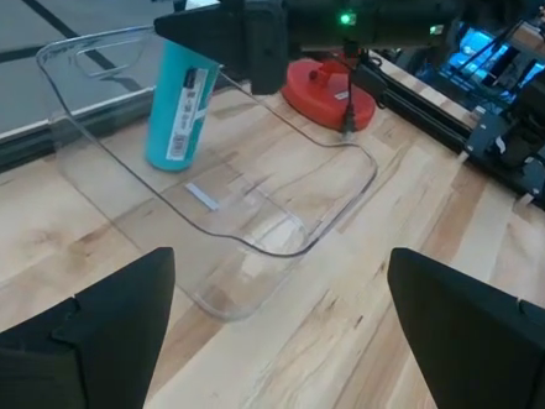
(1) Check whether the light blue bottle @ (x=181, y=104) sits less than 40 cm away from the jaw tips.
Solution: yes
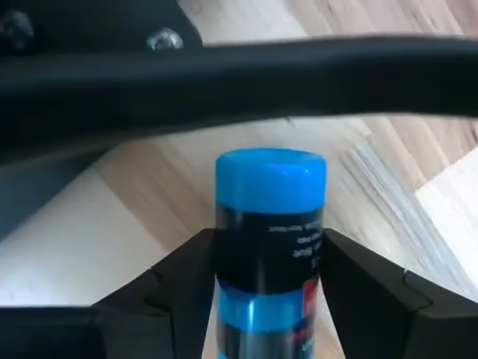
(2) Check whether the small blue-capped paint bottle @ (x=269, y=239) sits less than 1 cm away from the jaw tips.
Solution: no
